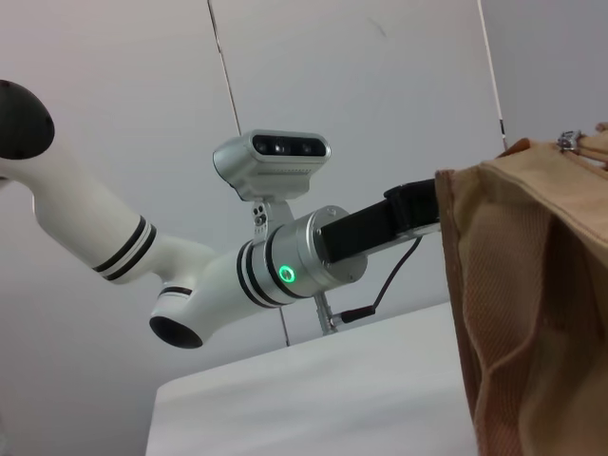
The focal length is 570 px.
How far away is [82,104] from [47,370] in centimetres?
36.6

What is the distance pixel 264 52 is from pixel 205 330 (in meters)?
0.469

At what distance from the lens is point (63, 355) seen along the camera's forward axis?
2.606 feet

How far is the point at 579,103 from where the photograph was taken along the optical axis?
0.753 meters

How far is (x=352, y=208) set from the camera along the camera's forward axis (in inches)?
34.28

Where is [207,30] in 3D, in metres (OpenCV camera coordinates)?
(-0.145, -0.280, 0.816)

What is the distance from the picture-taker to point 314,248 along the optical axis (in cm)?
41.8

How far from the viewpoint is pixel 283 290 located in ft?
1.468

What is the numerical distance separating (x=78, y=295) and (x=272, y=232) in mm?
449

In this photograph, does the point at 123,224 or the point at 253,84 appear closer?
the point at 123,224

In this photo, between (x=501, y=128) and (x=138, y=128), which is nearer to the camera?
(x=138, y=128)

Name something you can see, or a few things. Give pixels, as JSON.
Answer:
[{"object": "bag", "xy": [532, 304]}]

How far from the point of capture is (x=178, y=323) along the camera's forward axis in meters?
0.515

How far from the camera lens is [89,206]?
18.92 inches

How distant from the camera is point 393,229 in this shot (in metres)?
0.386

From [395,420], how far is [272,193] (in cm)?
27.4

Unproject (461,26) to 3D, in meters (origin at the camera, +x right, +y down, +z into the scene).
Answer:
(0.231, -0.312, 0.890)

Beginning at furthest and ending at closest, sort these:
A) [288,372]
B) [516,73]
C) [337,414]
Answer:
[516,73]
[288,372]
[337,414]
